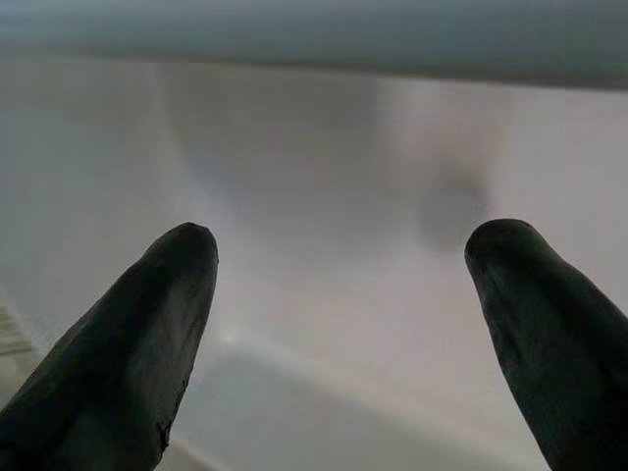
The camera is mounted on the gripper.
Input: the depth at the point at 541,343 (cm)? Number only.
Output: 6.9
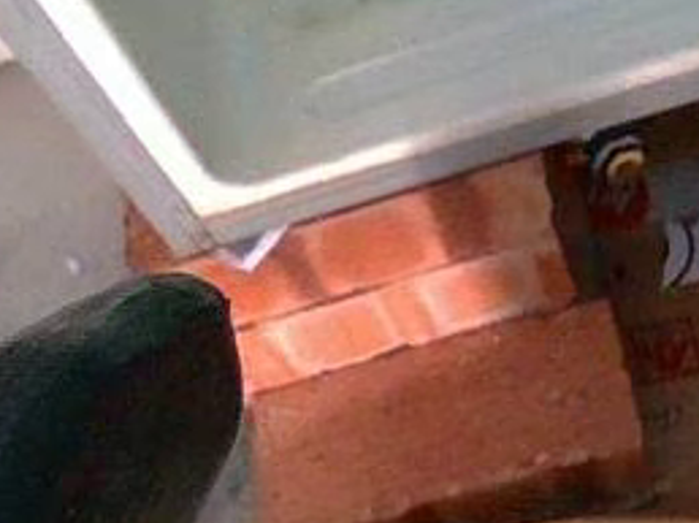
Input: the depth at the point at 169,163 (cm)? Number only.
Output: 43.9
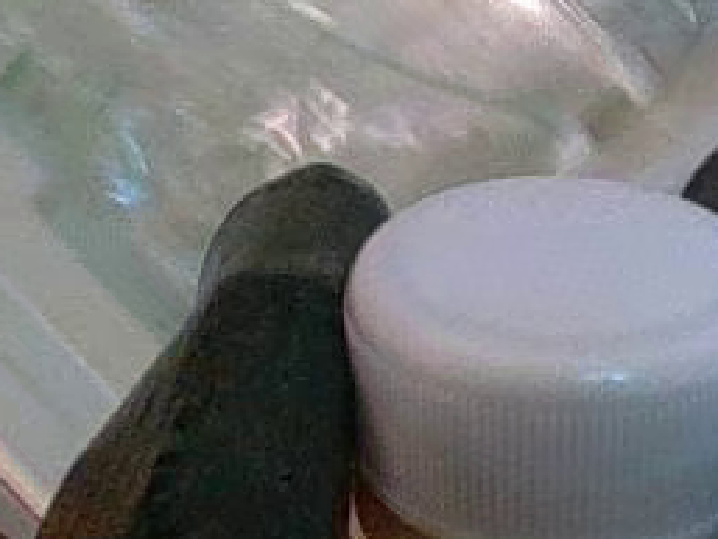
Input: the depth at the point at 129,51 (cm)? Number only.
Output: 37.4
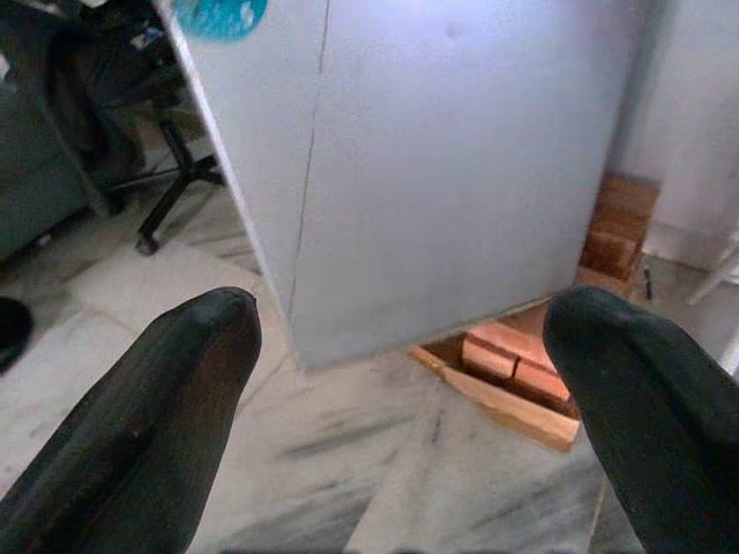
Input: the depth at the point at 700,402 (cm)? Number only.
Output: 6.2
